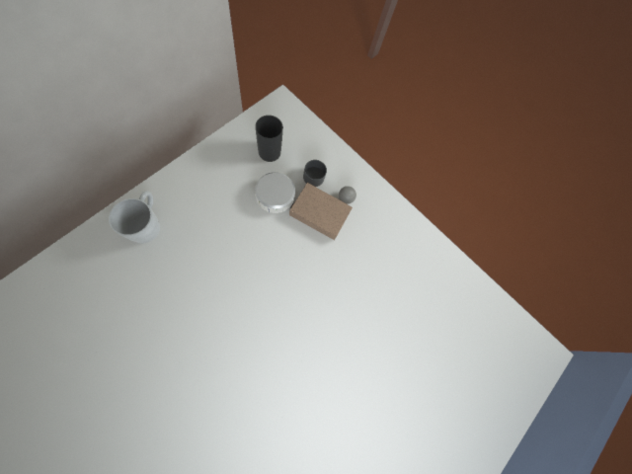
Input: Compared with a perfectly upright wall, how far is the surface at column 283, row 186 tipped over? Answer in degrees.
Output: 90°.
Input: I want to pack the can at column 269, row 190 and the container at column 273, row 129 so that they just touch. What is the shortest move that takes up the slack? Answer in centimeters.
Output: 4.2 centimeters.
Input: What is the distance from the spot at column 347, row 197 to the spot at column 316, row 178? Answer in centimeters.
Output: 9.0 centimeters.
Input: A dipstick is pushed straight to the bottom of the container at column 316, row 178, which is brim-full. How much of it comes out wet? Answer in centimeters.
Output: 3.0 centimeters.
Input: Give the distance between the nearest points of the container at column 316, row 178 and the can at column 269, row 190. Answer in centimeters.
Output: 3.3 centimeters.
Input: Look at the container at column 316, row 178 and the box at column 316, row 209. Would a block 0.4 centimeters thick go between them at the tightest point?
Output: Yes.
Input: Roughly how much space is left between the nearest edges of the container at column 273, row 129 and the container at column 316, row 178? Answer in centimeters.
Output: 6.6 centimeters.
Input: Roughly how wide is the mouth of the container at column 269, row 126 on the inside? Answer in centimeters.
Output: 5.4 centimeters.
